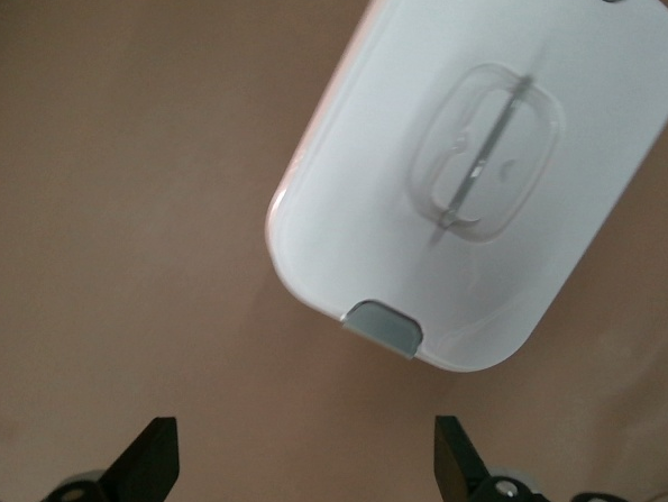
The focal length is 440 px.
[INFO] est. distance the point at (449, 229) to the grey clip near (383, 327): 9 cm
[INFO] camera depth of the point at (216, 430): 47 cm
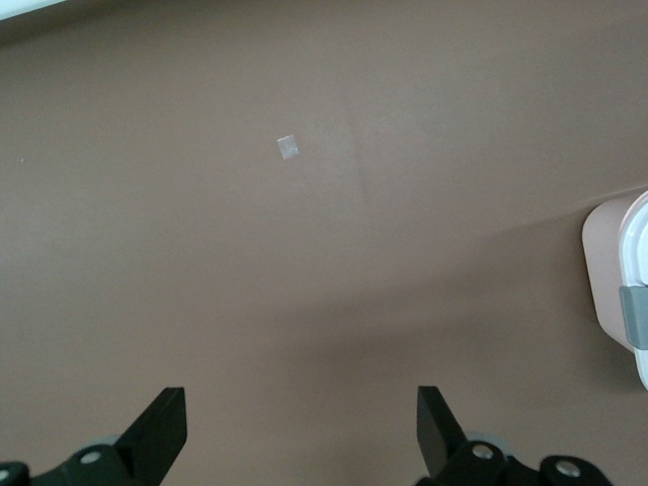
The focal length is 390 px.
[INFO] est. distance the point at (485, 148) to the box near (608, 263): 19 cm
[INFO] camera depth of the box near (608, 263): 43 cm
